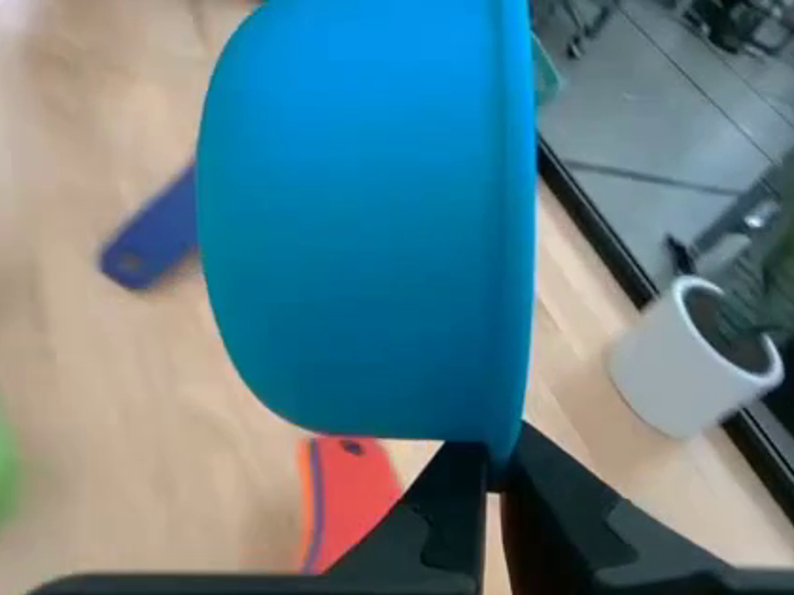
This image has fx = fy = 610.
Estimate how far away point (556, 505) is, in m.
0.072
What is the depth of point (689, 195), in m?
3.322
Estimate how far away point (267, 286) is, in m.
0.085
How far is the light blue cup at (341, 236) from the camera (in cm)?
8.4
